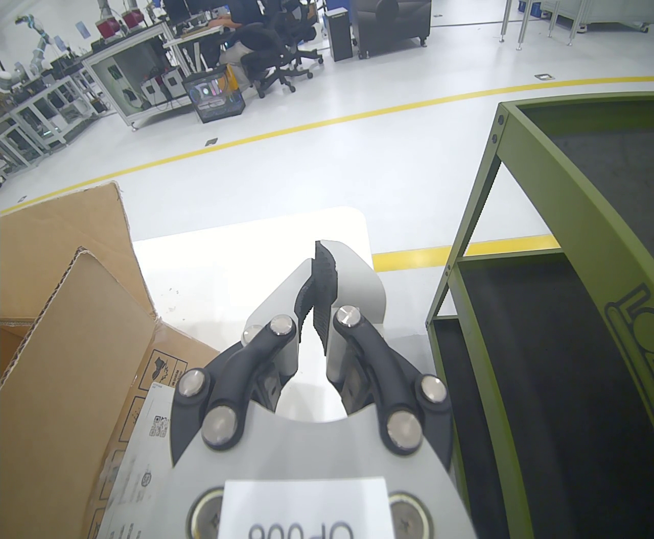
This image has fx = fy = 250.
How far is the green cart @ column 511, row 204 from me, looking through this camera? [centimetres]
110.8 cm
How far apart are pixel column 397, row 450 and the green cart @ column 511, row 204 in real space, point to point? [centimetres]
143.8 cm
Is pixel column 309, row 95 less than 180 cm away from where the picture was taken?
No
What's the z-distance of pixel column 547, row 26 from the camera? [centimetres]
233.6 cm
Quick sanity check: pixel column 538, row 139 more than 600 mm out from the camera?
No
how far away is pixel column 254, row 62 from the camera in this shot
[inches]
97.6 in
